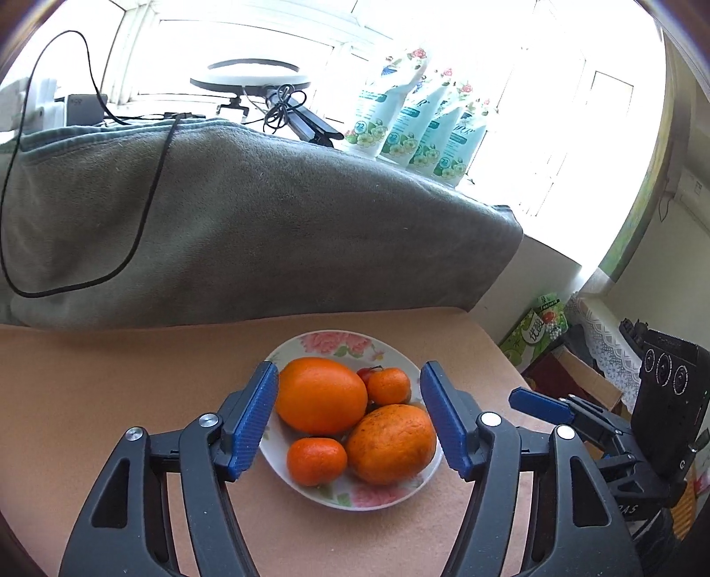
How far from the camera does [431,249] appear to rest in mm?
318

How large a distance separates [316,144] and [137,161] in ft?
0.496

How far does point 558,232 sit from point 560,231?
0.018 metres

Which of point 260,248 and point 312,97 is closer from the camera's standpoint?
point 260,248

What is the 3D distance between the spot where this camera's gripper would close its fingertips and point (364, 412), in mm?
95

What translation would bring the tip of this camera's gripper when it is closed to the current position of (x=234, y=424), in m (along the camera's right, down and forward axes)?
(-0.036, 0.006, -0.058)

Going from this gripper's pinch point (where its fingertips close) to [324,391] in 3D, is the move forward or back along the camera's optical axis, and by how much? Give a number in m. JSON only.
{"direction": "forward", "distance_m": 0.056}

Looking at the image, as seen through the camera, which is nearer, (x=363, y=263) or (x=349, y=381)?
(x=349, y=381)

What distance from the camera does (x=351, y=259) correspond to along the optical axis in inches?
10.76

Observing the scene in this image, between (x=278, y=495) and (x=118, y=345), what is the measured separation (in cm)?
19.9

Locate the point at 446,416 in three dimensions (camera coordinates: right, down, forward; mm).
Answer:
(34, 42, 84)

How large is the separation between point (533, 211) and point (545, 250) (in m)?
1.491

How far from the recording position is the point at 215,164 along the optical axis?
0.532 ft

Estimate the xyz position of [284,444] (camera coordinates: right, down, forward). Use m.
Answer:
(-0.051, 0.115, 0.183)

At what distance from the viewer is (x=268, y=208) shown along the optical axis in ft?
0.625

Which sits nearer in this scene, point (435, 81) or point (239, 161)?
point (239, 161)

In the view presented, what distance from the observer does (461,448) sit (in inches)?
2.68

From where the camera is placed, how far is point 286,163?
0.185m

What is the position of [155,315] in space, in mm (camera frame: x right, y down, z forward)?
(-175, 19, 200)

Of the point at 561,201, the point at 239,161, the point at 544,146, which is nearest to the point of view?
the point at 239,161

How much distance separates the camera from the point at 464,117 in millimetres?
418

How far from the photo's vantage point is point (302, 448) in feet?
0.505

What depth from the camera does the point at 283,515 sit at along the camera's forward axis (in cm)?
14.9

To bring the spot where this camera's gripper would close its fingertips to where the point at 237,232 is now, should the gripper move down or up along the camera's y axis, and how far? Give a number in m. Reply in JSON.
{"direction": "up", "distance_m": 0.082}

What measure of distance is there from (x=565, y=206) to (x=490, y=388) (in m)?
1.901

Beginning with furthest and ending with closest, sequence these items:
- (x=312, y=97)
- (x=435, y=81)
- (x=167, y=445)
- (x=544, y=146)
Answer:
1. (x=544, y=146)
2. (x=312, y=97)
3. (x=435, y=81)
4. (x=167, y=445)

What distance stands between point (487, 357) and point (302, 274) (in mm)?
316
